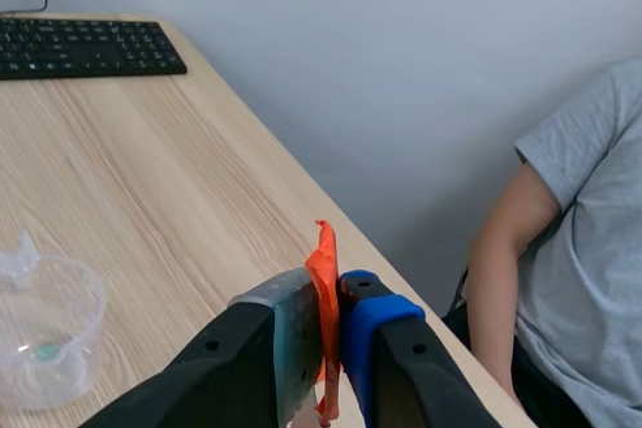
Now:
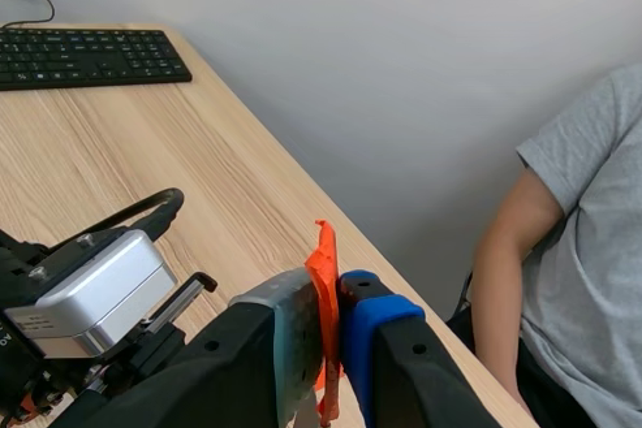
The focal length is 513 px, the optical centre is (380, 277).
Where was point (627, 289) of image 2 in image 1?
[624, 286]
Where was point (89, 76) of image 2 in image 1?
[82, 67]
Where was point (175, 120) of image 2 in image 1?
[170, 113]
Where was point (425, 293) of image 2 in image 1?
[422, 291]
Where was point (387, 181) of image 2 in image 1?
[384, 176]
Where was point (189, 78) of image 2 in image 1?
[184, 71]
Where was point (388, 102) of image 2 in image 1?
[386, 96]
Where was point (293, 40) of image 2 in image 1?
[290, 33]
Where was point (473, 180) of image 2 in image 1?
[470, 175]
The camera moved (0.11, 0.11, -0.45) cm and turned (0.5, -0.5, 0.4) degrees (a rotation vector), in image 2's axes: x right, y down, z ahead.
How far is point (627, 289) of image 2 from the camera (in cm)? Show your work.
In image 1: (624, 286)
Lens distortion: small
Corrected for the turn = (624, 286) rotated by (-0.5, 0.5, -0.4) degrees = (630, 289)
Shift in x = 630 - 627 = 3 px, too small to triangulate
Depth by eye ≈ 70.4 cm
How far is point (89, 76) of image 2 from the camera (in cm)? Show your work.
In image 1: (82, 67)
Lens distortion: small
Corrected for the turn = (82, 67) rotated by (-0.5, 0.5, -0.4) degrees = (88, 75)
Shift in x = 88 - 89 = -1 px, too small to triangulate
Depth by eye ≈ 64.5 cm
